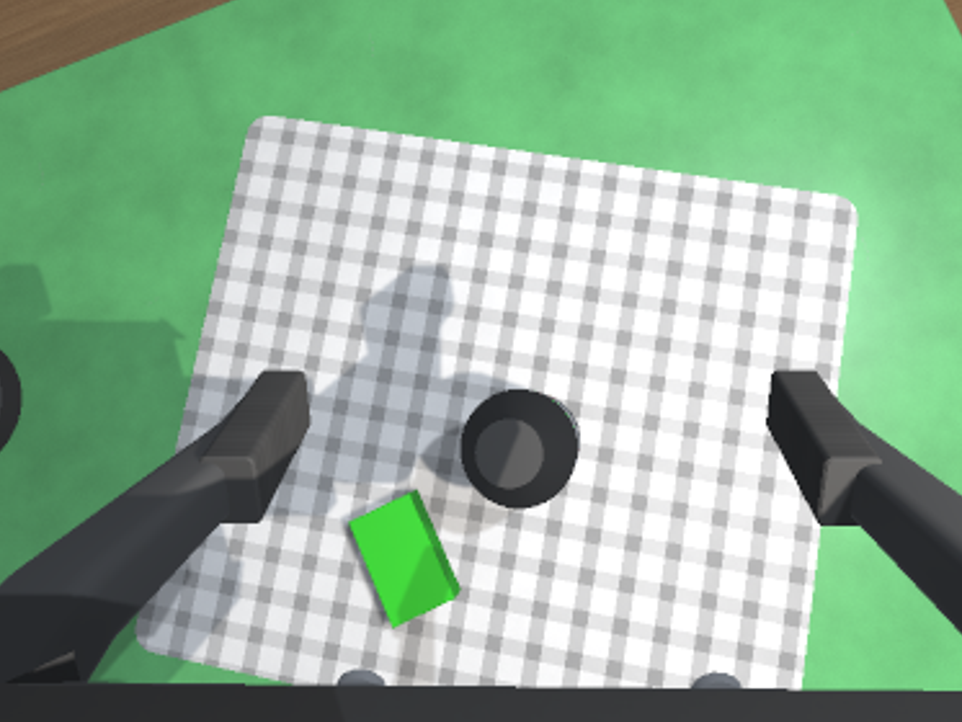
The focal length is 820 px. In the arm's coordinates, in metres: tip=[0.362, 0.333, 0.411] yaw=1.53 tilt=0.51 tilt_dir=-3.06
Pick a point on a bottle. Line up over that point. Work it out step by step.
Bottle: pixel (519, 447)
Spot straight below the gripper: (573, 404)
Offset right in the image ≈ -0.020 m
Offset up in the image ≈ -0.020 m
Image right, in the arm's axes = (cos(yaw), sin(yaw)) = (cos(1.53), sin(1.53)) = (0.041, 0.999)
Image up, in the arm's axes = (-sin(yaw), cos(yaw)) = (-0.999, 0.041)
Move = offset right * image right + offset up * image up = -0.020 * (0.041, 0.999) + (-0.020) * (-0.999, 0.041) = (0.019, -0.021) m
Target = tip + move = (0.362, 0.333) + (0.019, -0.021) = (0.381, 0.312) m
Distance to move = sqrt(0.019^2 + (-0.021)^2) = 0.028 m
Lined up to begin with (within 0.02 m)? 0.028 >= 0.02, so no
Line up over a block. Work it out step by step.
Block: pixel (406, 558)
Spot straight below the gripper: (573, 404)
Offset right in the image ≈ -0.099 m
Offset up in the image ≈ -0.089 m
Image right, in the arm's axes = (cos(yaw), sin(yaw)) = (cos(1.53), sin(1.53)) = (0.041, 0.999)
Image up, in the arm's axes = (-sin(yaw), cos(yaw)) = (-0.999, 0.041)
Move = offset right * image right + offset up * image up = -0.099 * (0.041, 0.999) + (-0.089) * (-0.999, 0.041) = (0.085, -0.103) m
Target = tip + move = (0.362, 0.333) + (0.085, -0.103) = (0.447, 0.230) m
Distance to move = sqrt(0.085^2 + (-0.103)^2) = 0.134 m
Lined up to begin with (within 0.02 m)? 0.134 >= 0.02, so no
